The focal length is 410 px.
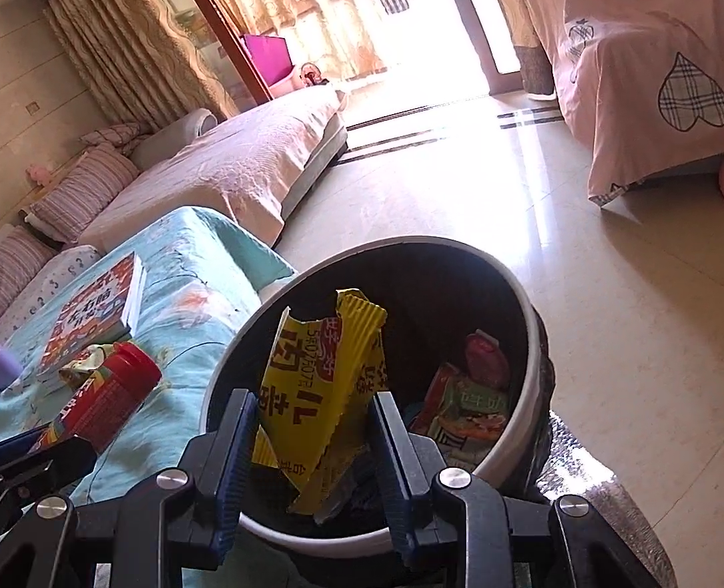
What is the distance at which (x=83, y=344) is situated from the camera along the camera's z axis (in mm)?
383

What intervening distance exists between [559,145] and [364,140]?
1.06m

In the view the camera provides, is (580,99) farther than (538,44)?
No

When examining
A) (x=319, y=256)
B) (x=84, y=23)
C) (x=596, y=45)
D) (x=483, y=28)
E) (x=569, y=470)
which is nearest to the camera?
(x=569, y=470)

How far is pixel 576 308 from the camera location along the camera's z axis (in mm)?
784

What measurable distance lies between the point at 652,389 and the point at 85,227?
2.42 metres

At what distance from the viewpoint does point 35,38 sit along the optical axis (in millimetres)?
1812

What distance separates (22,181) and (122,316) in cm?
256.5

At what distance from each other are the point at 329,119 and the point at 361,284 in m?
1.70

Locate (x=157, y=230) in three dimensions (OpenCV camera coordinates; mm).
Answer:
(-355, -113, 649)

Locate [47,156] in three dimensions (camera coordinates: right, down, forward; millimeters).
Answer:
(-2098, -956, 2064)

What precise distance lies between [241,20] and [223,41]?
4.509 feet

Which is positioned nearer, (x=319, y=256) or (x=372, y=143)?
(x=319, y=256)

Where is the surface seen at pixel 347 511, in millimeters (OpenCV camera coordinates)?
(-6, 144, 245)

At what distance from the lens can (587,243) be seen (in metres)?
0.90

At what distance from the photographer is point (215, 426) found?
230mm

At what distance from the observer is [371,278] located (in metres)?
0.29

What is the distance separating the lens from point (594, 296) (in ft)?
2.56

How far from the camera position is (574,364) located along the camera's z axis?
2.280 ft

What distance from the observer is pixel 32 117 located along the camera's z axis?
1925 millimetres

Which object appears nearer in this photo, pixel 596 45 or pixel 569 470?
pixel 569 470

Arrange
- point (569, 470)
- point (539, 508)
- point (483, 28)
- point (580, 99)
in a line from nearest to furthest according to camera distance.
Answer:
point (539, 508) < point (569, 470) < point (580, 99) < point (483, 28)

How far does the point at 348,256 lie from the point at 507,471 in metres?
0.18
